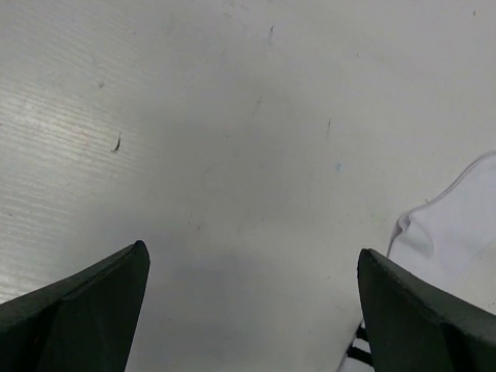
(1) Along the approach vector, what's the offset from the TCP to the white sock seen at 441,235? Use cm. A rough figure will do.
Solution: 15
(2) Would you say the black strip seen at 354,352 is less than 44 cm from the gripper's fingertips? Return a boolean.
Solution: True
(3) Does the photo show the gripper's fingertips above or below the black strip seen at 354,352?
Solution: Above
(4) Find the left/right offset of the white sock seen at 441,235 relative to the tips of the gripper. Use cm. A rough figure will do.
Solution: right: 17
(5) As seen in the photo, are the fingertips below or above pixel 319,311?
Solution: Above
